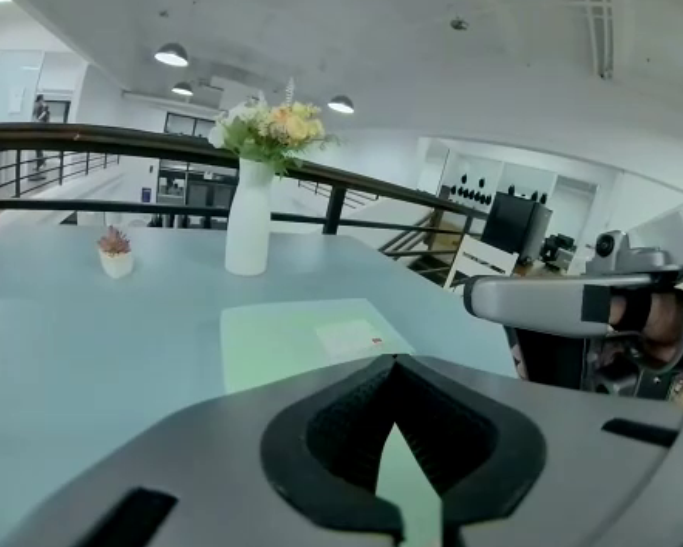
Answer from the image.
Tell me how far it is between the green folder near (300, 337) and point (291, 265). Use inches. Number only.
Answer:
11.4
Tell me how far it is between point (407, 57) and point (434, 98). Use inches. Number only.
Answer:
33.9
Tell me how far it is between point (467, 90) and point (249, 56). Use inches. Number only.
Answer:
173.8
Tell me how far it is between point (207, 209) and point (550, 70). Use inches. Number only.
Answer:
171.4
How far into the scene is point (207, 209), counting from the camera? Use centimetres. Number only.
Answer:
77.4
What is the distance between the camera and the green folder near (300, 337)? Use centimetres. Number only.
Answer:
35.2
